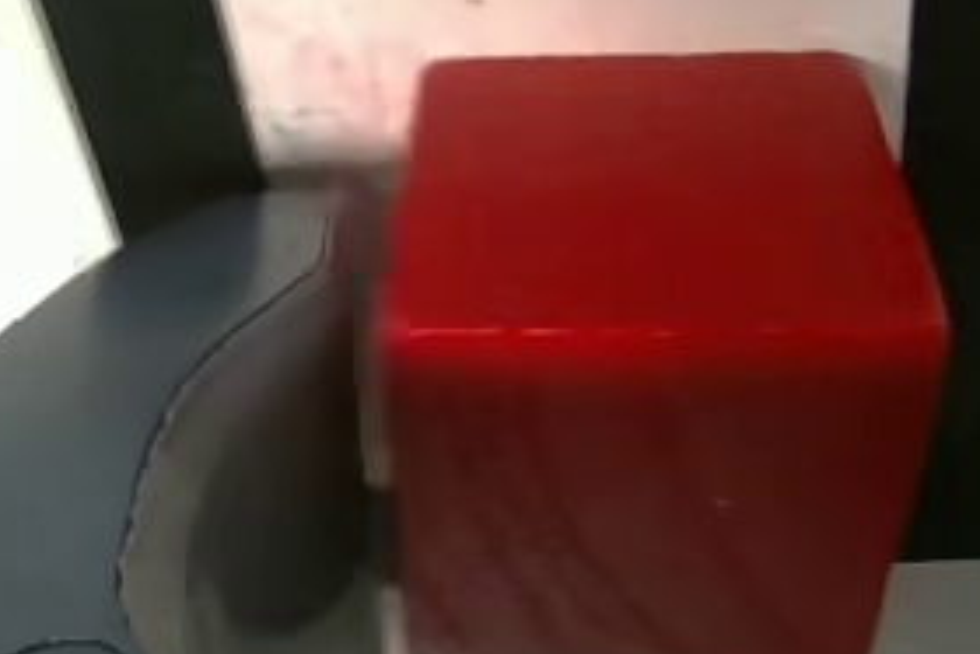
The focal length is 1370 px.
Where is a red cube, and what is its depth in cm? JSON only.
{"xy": [652, 347], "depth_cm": 9.6}
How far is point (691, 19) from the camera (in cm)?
12.3
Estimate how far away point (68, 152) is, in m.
0.140
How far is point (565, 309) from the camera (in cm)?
9.8
